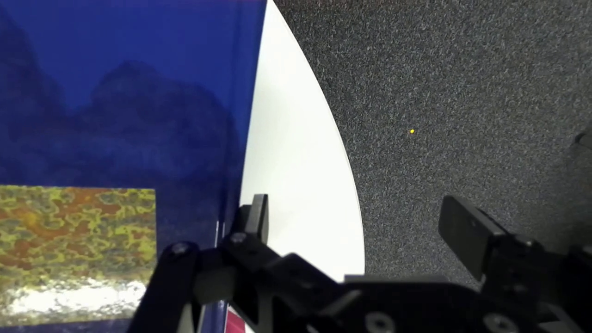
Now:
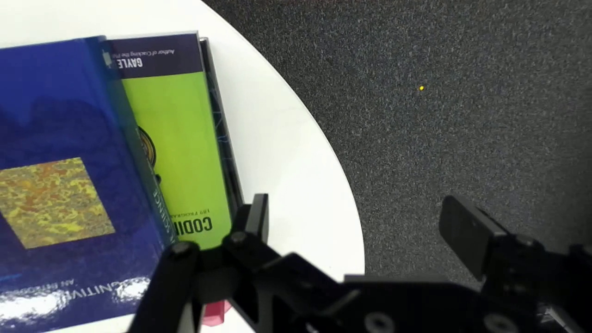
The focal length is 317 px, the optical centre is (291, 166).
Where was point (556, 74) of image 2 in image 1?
[532, 145]
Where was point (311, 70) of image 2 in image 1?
hidden
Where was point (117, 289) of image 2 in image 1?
out of view
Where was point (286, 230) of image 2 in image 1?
hidden
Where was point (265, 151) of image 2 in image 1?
[275, 193]
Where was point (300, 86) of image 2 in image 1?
hidden
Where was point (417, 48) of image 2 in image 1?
[417, 91]
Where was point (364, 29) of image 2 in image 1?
[371, 58]
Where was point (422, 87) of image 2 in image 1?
[412, 130]
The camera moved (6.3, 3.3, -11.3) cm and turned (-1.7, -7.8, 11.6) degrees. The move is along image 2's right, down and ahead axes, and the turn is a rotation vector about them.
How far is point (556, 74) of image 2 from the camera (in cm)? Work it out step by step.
Same point in image 1: (532, 145)
Lens distortion: small
With the camera's turn undone = (532, 145) rotated by (1.7, 7.8, -11.6) degrees = (598, 73)
Disparity in x = 598 - 556 = 42 px
Pixels from centre = 598 - 291 = 307 px
Depth = (focal length × move right - pixels from centre × move ahead) / disparity = (317 × 6.3 - 307 × (-11.3)) / 42 = (1997.1 - (-3469.1)) / 42 = 5466.2 / 42 = 130.1 cm
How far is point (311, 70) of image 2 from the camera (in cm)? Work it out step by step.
Same point in image 1: hidden, so can't triangulate
Estimated depth ≈ 110.7 cm
